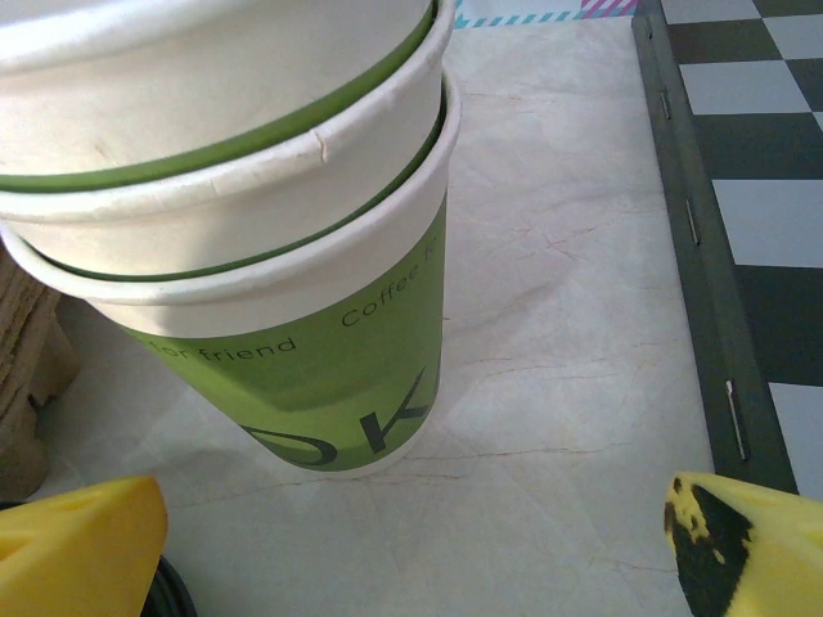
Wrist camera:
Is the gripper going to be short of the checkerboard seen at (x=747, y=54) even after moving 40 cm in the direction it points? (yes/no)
No.
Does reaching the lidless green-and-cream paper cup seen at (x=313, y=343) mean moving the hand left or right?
Left.
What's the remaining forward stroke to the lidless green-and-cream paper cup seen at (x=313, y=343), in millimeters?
Around 11 mm.
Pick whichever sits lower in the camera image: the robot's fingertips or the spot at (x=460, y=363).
The robot's fingertips.
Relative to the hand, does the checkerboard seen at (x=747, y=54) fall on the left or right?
Right.
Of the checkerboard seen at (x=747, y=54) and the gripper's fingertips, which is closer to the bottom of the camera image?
The gripper's fingertips.
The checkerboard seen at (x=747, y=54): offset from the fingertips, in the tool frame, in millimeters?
145 mm right; 76 mm up; 175 mm forward.
